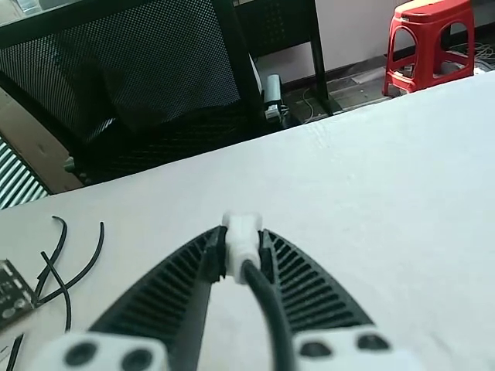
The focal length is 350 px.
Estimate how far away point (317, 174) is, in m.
0.375
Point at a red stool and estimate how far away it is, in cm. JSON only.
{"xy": [428, 35], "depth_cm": 151.8}
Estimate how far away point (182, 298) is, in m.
0.094
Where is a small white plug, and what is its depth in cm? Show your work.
Position in the image: (240, 241)
Endpoints: (226, 248), (258, 248)
Apparent span = 258 - 226 = 32 px
Physical span ≈ 1.2 cm
Depth = focal length · physical span / apparent span = 350 · 1.2 / 32 = 13.1 cm
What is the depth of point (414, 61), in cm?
179.8
